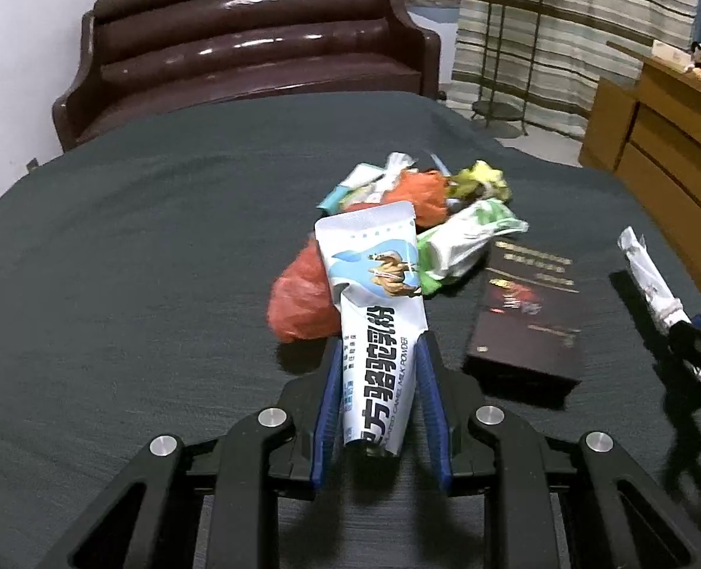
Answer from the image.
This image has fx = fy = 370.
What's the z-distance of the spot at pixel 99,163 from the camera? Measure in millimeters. 377
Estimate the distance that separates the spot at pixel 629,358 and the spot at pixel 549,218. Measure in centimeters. 13.0
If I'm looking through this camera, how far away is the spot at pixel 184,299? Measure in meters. 0.200
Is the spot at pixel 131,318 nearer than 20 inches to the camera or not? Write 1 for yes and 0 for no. 1
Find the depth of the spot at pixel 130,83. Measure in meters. 1.437
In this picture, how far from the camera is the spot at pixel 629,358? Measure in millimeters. 154
